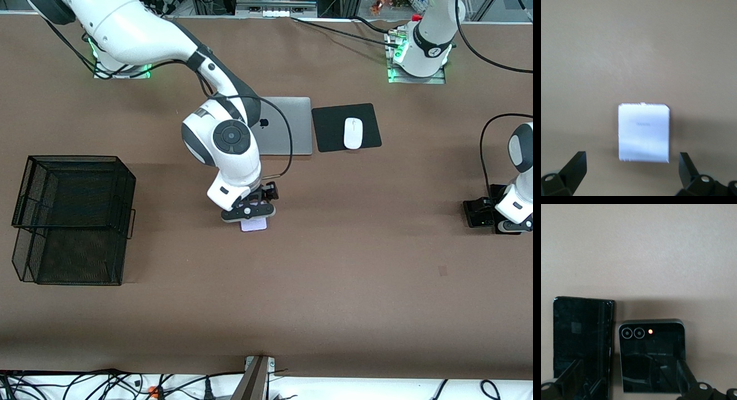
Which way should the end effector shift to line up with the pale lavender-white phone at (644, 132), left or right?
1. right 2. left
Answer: 1. right
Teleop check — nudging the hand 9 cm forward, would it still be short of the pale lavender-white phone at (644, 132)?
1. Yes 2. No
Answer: 2. No
